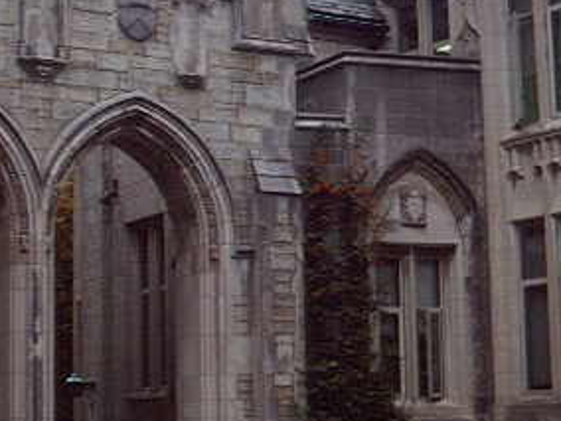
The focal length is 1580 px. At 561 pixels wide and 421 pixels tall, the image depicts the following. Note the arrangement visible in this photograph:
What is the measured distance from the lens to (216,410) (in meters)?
19.4

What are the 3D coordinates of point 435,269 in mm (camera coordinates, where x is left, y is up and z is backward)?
(-2102, -802, -21515)

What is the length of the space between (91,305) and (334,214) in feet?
20.8

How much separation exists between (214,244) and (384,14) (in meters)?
5.85

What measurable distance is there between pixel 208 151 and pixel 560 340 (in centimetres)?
513

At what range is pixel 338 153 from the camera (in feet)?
67.0

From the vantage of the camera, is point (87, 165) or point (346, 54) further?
point (87, 165)

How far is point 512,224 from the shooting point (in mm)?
21232

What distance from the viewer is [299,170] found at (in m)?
20.3

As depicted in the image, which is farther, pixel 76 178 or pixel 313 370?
pixel 76 178

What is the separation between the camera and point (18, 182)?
18664mm

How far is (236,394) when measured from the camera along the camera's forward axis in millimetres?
19448

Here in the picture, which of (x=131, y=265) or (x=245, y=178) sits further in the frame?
(x=131, y=265)

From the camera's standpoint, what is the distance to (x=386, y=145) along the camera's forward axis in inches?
825

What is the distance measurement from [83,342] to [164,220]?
2.97 m

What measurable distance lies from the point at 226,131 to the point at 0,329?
379cm

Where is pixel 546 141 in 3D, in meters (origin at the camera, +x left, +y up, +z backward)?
(-3.48, 0.91, -20.74)

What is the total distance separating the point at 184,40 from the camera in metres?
19.8

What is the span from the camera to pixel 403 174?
69.9ft

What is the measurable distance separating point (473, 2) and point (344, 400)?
5979 millimetres

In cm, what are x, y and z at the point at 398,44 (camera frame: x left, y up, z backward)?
(-176, 249, -2370)
